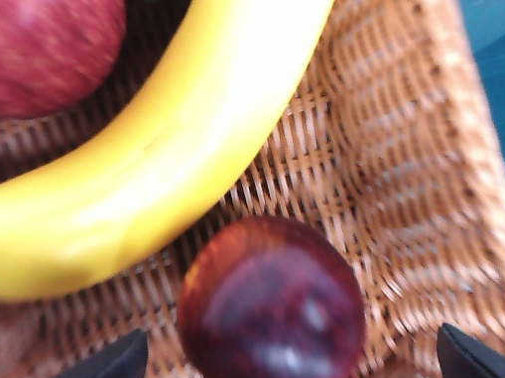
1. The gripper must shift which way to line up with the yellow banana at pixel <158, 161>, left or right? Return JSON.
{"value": "left"}
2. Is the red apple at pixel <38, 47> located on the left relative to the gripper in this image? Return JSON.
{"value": true}
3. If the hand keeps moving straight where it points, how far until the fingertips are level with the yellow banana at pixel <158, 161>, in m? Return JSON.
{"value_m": 0.030}
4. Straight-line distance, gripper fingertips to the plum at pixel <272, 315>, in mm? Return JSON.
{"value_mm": 10}
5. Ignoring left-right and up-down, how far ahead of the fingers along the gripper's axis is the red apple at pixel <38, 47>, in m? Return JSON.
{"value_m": 0.020}
